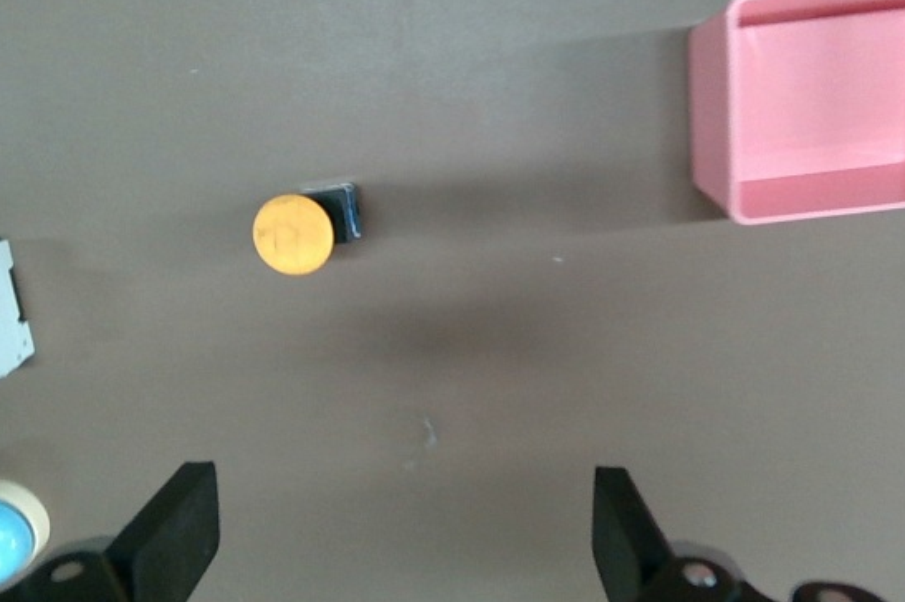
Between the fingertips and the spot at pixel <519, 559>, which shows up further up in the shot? the fingertips
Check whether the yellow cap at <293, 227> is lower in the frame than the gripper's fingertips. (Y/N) N
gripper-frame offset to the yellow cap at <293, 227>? left 6.4 centimetres, up 5.4 centimetres, forward 14.8 centimetres
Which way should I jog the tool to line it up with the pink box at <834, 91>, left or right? right
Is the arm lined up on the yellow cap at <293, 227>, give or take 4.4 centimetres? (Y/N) N
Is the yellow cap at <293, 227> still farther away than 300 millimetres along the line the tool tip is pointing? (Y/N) N
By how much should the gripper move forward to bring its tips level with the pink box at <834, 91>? about 21.8 centimetres
